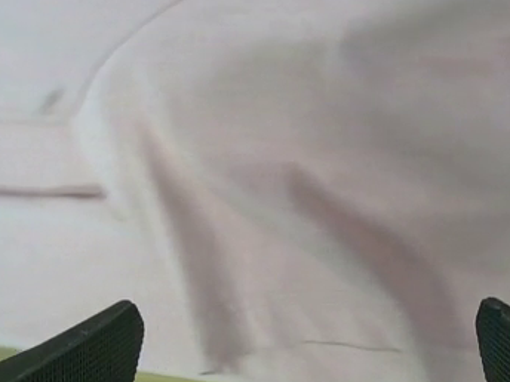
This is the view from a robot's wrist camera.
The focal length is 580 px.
Q1. Tell me the along-axis distance from the gripper's tips to the cloth at (306, 114). (in m) Leave out the unit.
A1. 0.105

